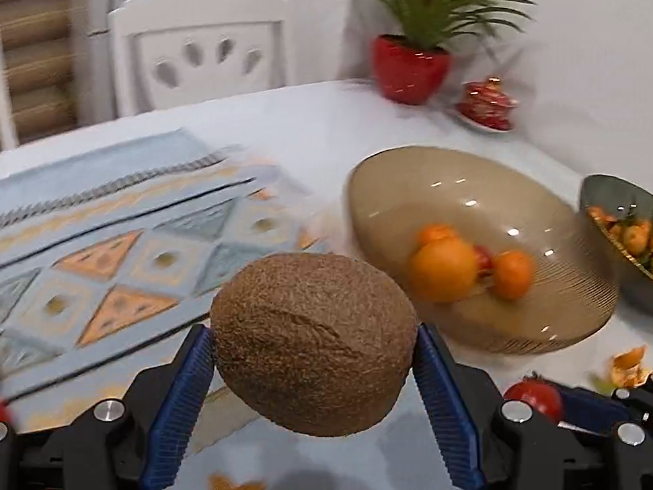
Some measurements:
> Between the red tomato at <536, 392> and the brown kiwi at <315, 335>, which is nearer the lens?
The brown kiwi sits closer.
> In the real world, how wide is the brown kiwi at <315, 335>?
0.057 meters or so.
